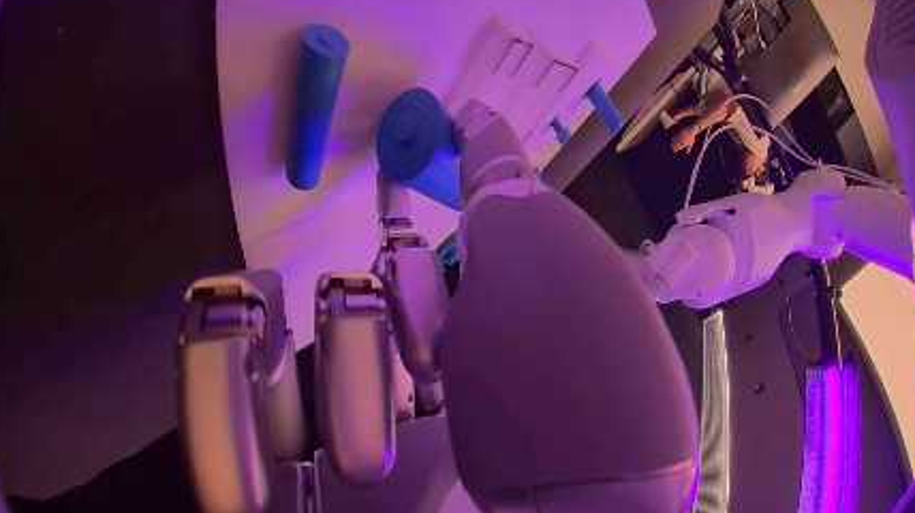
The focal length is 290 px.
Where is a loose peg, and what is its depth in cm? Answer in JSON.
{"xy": [315, 103], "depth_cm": 7.6}
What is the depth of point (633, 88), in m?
0.397
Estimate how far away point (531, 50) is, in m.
0.130
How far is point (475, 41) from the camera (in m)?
0.123
